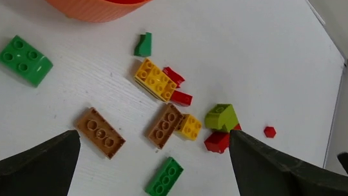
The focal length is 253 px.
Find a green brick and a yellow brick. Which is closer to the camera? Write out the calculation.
Green brick: pixel (25, 60), depth ≈ 25.6 cm
Yellow brick: pixel (156, 79), depth ≈ 34.9 cm
Depths: 25.6 < 34.9
Answer: green brick
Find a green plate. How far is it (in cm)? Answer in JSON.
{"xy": [164, 179], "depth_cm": 37.9}
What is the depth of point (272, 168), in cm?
9.0
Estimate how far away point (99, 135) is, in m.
0.317
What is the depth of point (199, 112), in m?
0.424
